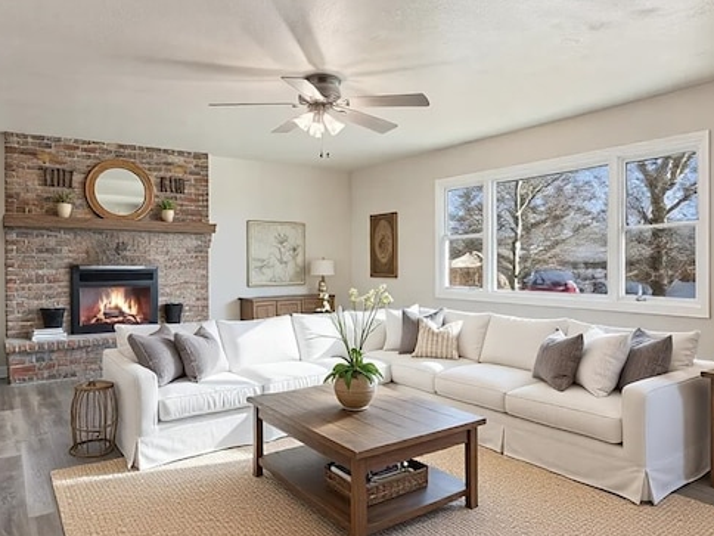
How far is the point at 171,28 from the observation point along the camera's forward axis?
10.4 feet

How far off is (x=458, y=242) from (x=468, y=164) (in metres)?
0.97

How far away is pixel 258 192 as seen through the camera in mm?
7637

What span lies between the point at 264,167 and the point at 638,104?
4.88 metres

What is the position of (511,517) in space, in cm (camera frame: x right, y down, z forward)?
(81, 130, 273)

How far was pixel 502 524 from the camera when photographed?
265cm

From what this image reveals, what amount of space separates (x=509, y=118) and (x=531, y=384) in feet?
8.93

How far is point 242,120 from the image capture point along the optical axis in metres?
5.30

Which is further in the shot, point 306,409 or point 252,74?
point 252,74

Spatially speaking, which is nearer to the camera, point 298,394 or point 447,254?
point 298,394

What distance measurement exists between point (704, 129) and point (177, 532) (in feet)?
15.1

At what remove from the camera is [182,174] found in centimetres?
691

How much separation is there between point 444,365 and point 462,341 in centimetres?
42

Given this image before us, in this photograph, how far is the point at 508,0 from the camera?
2839mm

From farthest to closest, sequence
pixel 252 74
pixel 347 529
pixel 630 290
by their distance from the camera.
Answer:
1. pixel 630 290
2. pixel 252 74
3. pixel 347 529

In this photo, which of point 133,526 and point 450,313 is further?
point 450,313

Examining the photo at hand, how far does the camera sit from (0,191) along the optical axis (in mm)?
5933

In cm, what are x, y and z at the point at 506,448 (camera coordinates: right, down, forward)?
(103, 124, 361)

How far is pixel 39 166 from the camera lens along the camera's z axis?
6.02m

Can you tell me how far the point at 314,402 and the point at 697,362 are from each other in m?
2.57

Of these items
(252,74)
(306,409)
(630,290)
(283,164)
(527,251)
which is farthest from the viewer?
(283,164)

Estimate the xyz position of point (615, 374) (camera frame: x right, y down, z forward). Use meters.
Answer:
(1.66, 0.68, 3.36)

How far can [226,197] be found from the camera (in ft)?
24.2
